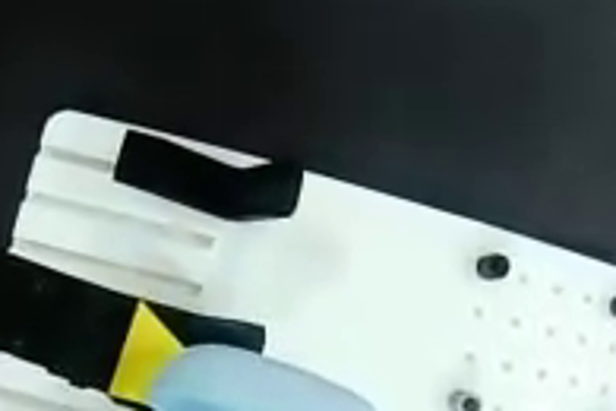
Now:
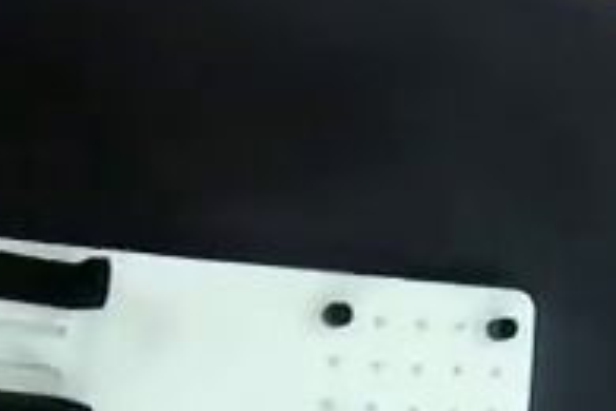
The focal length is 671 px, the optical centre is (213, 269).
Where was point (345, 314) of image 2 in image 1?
[502, 267]
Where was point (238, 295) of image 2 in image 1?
[398, 232]
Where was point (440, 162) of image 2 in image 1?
[582, 140]
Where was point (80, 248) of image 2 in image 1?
[239, 153]
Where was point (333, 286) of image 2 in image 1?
[487, 237]
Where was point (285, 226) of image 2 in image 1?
[445, 170]
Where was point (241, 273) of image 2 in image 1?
[403, 209]
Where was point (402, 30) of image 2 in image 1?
[557, 8]
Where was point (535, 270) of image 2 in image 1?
out of view
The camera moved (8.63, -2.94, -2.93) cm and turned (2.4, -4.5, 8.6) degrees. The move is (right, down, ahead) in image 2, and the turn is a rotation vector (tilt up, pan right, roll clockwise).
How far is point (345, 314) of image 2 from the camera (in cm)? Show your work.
Match in image 1: (502, 267)
Lens distortion: too large to triangulate
Depth by eye: about 28.9 cm
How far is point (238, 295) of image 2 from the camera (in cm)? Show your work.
Match in image 1: (398, 232)
Lens distortion: small
With the camera's turn undone = (398, 232) rotated by (-2.4, 4.5, -8.6) degrees = (450, 228)
Shift in x = 450 - 238 = 212 px
Pixels from centre = 450 - 213 = 237 px
Depth = (focal length * move right - pixels from centre * move ahead) / shift = (671 * 8.63 - 237 * (-2.93)) / 212 = (5790.73 - (-694.41)) / 212 = 6485.14 / 212 = 30.6 cm
